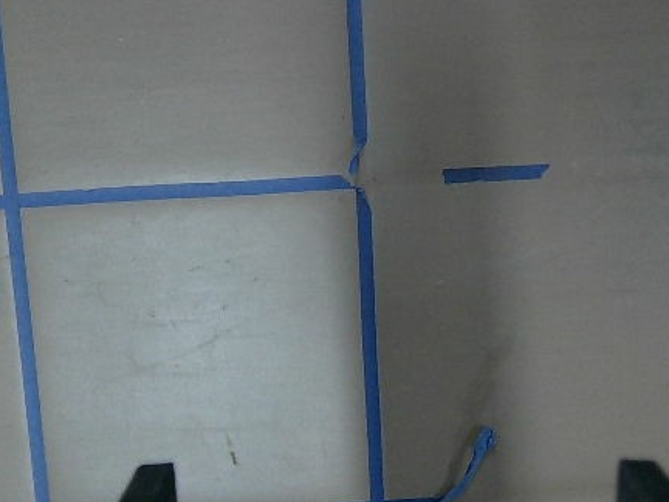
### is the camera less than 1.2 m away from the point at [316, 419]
Yep

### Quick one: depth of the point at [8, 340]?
0.508 m

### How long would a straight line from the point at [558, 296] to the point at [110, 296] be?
0.314 m

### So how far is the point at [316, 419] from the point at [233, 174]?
0.184 m

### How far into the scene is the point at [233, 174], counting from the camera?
0.489 m

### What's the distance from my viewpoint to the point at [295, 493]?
0.532 m

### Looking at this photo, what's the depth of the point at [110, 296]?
0.503 m

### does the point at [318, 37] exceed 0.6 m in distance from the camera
Nope

